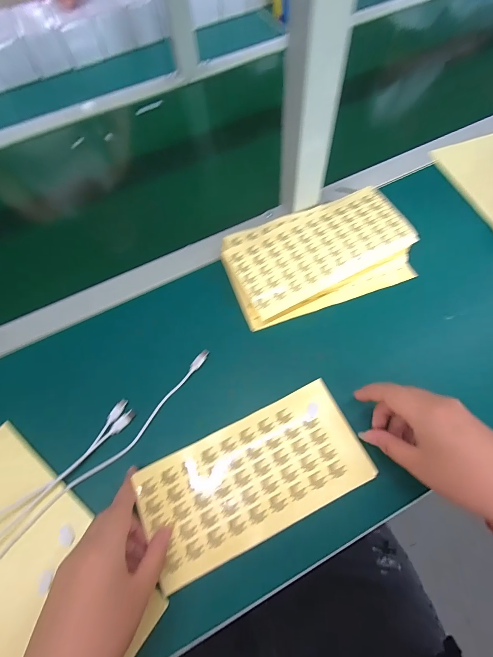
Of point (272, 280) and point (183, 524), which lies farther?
point (272, 280)

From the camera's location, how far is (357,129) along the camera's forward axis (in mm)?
1593

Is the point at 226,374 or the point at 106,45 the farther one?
the point at 106,45

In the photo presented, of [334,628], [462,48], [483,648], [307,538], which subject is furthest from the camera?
[462,48]

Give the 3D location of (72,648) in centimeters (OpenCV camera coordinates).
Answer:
(-11.2, 20.7, 20.1)

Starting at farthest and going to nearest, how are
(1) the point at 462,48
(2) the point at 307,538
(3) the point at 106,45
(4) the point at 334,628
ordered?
(1) the point at 462,48 → (3) the point at 106,45 → (4) the point at 334,628 → (2) the point at 307,538

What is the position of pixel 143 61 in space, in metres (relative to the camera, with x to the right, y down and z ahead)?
(-0.235, -0.612, 0.712)

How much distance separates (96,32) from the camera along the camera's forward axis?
2.089ft

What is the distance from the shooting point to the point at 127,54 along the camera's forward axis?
692 mm

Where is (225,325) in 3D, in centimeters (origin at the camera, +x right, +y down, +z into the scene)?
(-2.9, -0.4, 43.2)

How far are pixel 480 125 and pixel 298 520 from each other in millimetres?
716

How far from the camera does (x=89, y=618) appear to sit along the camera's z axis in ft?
0.70

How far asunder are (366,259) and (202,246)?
8.72 inches

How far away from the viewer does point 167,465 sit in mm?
311

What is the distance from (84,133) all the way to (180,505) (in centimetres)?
135.2

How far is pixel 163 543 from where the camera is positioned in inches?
10.60

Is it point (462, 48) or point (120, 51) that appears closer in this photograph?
point (120, 51)

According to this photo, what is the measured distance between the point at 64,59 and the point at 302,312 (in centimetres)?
75.3

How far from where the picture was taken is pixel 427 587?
548mm

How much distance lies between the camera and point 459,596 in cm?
52.4

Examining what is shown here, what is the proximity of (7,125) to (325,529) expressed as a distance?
38.33 inches

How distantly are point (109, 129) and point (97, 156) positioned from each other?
11.8cm

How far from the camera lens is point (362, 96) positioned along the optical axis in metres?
1.46
